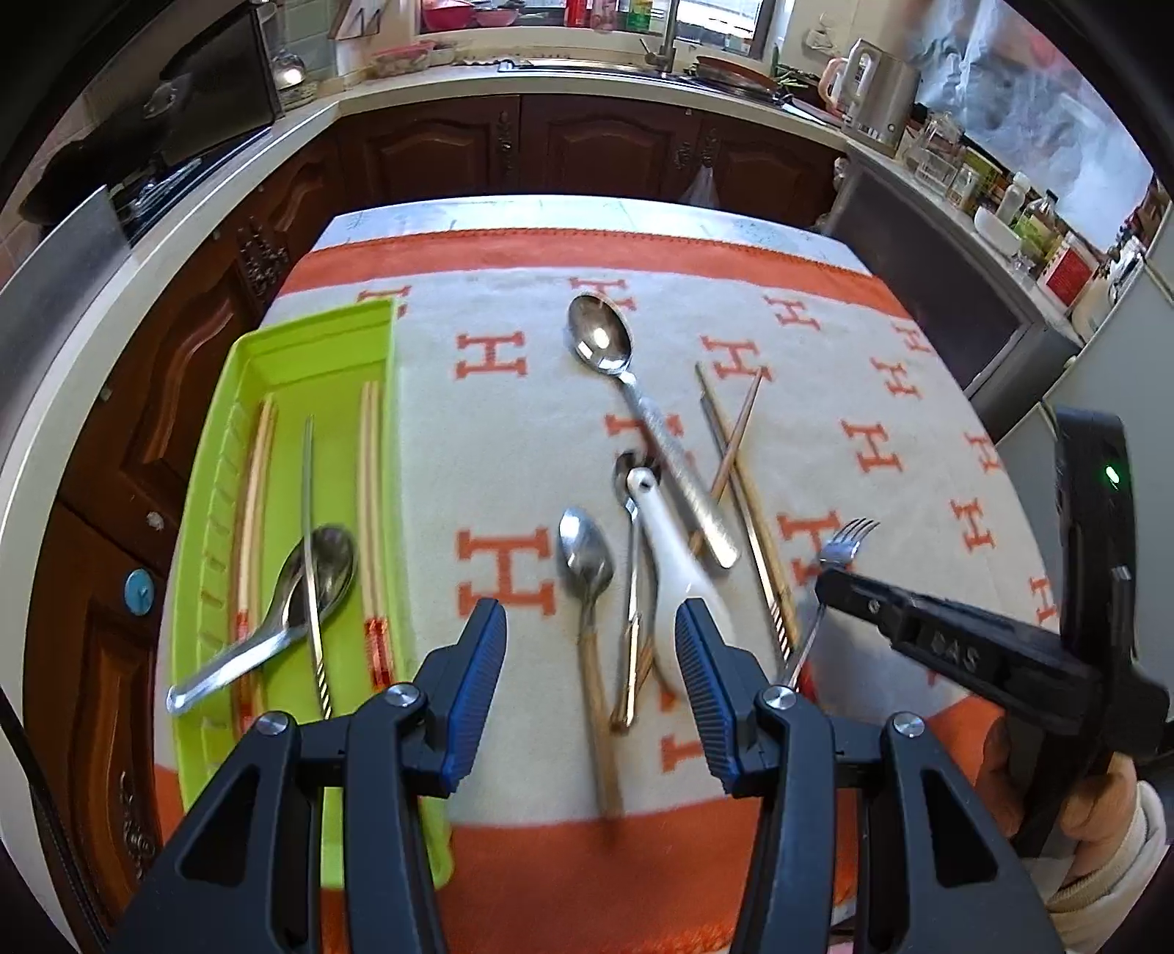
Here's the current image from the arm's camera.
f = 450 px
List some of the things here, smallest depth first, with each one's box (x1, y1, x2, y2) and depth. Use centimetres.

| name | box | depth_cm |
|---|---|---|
| wooden chopstick | [232, 396, 276, 735] | 15.8 |
| metal spoon | [166, 525, 356, 716] | 17.3 |
| metal spoon | [610, 451, 660, 732] | 18.0 |
| wooden chopstick | [635, 368, 765, 698] | 19.5 |
| white ceramic spoon | [627, 468, 737, 698] | 20.0 |
| metal spoon | [558, 508, 623, 818] | 21.5 |
| wooden chopstick | [695, 363, 800, 652] | 21.7 |
| wooden chopstick | [368, 382, 396, 685] | 21.9 |
| green plastic tray | [170, 299, 453, 887] | 25.7 |
| metal spoon | [568, 293, 739, 569] | 28.0 |

